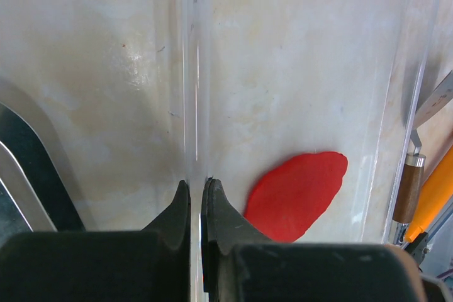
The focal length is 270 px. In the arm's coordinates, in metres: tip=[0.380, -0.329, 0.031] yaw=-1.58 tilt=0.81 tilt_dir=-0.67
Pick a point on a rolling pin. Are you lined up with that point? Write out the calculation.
Rolling pin: at (445, 180)
Spot straight below the gripper: (189, 178)
Offset right in the image ≈ 0.403 m
Offset up in the image ≈ -0.078 m
Image right, in the arm's axes = (cos(yaw), sin(yaw)) = (cos(-1.58), sin(-1.58)) = (-0.009, -1.000)
Image up, in the arm's axes = (-sin(yaw), cos(yaw)) = (1.000, -0.009)
Move = offset right · image right + offset up · image up = 0.403 · (-0.009, -1.000) + (-0.078) · (1.000, -0.009) = (-0.082, -0.402) m
New position = tip + move = (0.380, -0.329) + (-0.082, -0.402) = (0.298, -0.731) m
Length of the move = √((-0.082)² + (-0.402)²) = 0.410 m
Lined up (within 0.02 m)? 0.410 ≥ 0.02, so no
